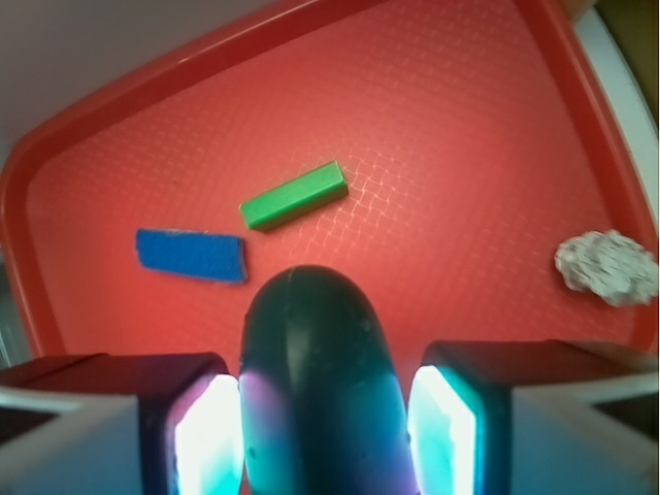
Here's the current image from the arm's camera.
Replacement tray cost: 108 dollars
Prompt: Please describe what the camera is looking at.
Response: The camera looks down at a red tray with a textured surface, holding a few small objects, including a green block, a blue piece and a crumpled whitish wad. A dark green, rounded object is at the bottom of the view, between the two gripper fingers. Bright white, cyan and pinkish light shows near the fingers.

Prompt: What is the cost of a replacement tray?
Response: A replacement tray costs 108 dollars.

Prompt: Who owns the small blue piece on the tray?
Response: I can't tell from the photo who owns it.

Prompt: Are the camera and point (239, 94) separated by more than 20 inches?
Response: no

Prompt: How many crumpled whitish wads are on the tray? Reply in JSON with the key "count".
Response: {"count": 1}

